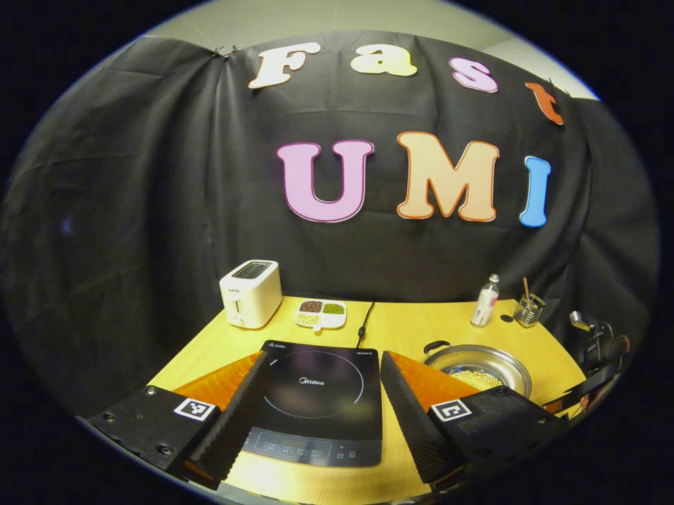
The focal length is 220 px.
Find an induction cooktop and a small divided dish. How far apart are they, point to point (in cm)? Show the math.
Induction cooktop: at (318, 425), depth ≈ 26.2 cm
Small divided dish: at (318, 314), depth ≈ 67.5 cm
Offset across the image ≈ 10.5 cm
Depth offset = 67.5 − 26.2 = 41.3 cm
Distance = √(offset across the image² + depth offset²) = √(10.5² + 41.3²) = 42.6 cm
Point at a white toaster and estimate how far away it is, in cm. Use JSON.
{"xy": [250, 285], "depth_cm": 56.2}
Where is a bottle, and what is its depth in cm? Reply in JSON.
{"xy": [490, 290], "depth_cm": 52.3}
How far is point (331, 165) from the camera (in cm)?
65.8
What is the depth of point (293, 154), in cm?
66.7
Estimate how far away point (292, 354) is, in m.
0.44
